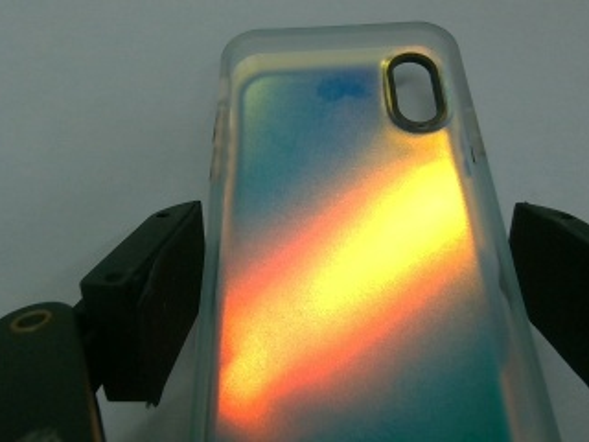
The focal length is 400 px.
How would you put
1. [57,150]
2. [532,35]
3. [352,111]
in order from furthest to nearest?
[532,35], [57,150], [352,111]

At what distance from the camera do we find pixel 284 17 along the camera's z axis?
0.482 feet

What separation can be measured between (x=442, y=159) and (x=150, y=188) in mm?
79

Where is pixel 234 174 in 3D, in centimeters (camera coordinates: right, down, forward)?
(-1.3, -1.0, 8.9)

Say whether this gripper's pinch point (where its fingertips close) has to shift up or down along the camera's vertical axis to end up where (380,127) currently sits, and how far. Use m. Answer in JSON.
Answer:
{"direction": "up", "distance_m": 0.028}

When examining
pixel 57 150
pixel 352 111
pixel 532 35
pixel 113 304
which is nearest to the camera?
pixel 113 304

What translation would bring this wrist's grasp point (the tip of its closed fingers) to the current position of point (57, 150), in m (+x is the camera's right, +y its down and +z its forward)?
(-0.086, -0.028, 0.010)

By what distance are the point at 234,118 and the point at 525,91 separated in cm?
10.0

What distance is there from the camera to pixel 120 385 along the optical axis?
2.75 inches

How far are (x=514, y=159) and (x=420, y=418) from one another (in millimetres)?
86

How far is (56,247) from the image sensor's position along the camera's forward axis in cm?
10.8

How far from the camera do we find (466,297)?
75 millimetres

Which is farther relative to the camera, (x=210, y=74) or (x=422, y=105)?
(x=210, y=74)

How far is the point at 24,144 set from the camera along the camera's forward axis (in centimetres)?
12.3

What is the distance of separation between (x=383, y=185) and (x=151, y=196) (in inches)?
2.59

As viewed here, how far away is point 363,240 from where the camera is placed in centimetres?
8.1

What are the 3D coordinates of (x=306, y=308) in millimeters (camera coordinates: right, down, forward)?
(2, 17, 76)

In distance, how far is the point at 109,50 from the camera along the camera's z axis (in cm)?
14.0

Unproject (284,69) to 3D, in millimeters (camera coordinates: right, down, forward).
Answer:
(-2, -39, 103)

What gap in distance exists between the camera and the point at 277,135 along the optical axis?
9.3 cm

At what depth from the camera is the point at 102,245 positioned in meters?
0.11

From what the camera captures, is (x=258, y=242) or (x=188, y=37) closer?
(x=258, y=242)

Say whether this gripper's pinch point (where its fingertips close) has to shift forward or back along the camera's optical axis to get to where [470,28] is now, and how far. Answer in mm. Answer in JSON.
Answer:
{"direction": "forward", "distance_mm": 32}

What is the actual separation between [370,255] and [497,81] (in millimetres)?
92

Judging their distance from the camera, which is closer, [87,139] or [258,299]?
[258,299]

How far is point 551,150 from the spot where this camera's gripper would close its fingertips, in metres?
0.07
